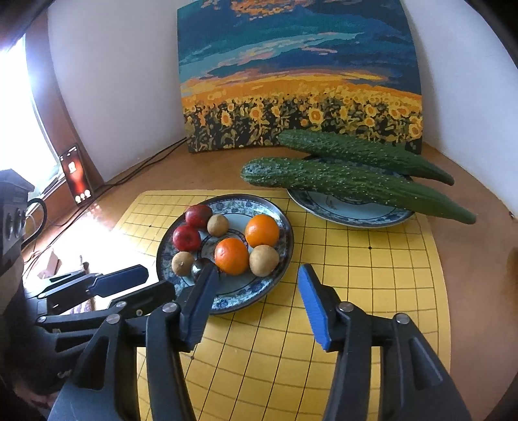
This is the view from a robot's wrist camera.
Is the claim 'the brown round fruit at <263, 256> is nearer the camera than the sunflower painting' false?
A. no B. yes
Answer:
A. no
With two side-by-side cameras at this spot, which would have the bigger pixel offset between views: the sunflower painting or the brown round fruit at <263, 256>?
A. the brown round fruit B. the sunflower painting
Answer:
A. the brown round fruit
